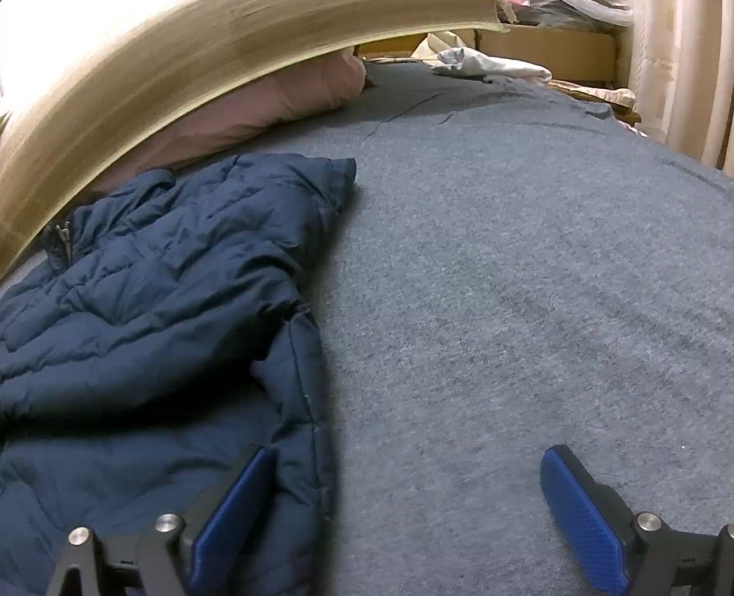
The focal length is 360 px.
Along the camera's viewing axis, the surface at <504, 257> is 18 centimetres out.
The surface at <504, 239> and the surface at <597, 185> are 14 centimetres apart.
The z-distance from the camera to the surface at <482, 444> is 11 centimetres.
